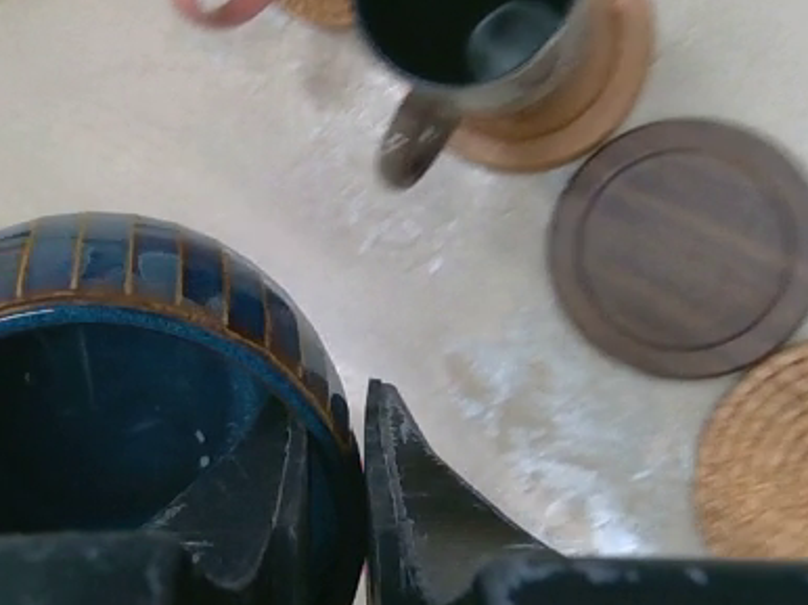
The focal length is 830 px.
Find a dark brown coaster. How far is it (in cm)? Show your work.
Position in the image: (687, 231)
Opposite edges: (687, 120), (687, 377)
Size in the image = 377 − 120 = 257 px
True size ≈ 8.8 cm
Depth = focal length × true size ÷ size in the image = 830 × 8.8 ÷ 257 = 28.4 cm
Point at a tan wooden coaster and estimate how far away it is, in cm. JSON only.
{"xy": [570, 122], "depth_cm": 29.3}
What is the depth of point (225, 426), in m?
0.149
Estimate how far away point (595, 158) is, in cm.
29.1
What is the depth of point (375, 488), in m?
0.095
